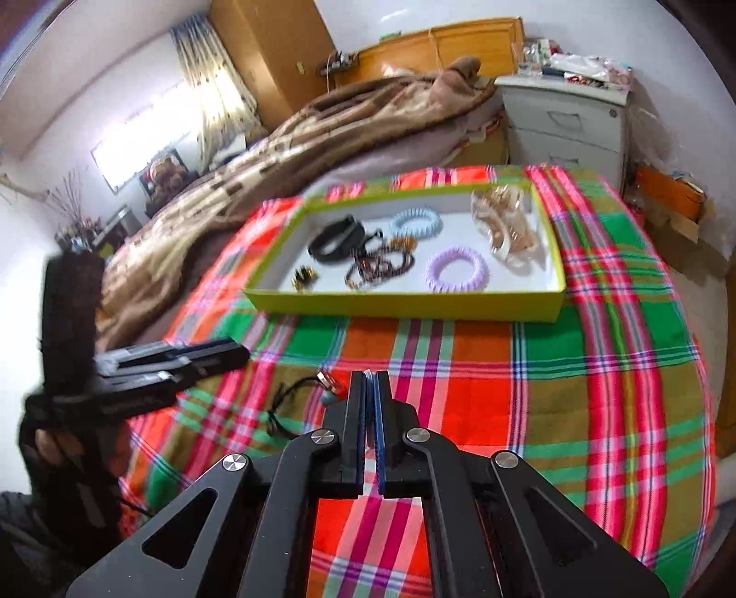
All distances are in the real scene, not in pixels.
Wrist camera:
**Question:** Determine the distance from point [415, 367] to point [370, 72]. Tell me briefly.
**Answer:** distance from point [415, 367] to point [370, 72] is roughly 1893mm

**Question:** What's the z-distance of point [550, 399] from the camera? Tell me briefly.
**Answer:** Point [550, 399] is at a depth of 140mm.

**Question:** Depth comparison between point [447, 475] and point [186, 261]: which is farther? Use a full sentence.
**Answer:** Of the two, point [447, 475] and point [186, 261], the farther is point [186, 261].

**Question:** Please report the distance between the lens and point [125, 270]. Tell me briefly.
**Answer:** The photo places point [125, 270] at a depth of 863mm.

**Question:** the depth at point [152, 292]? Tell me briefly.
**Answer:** The photo places point [152, 292] at a depth of 608mm.

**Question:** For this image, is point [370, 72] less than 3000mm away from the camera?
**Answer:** Yes.

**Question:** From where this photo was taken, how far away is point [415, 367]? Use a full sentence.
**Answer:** Relative to the camera, point [415, 367] sits at a depth of 189mm.

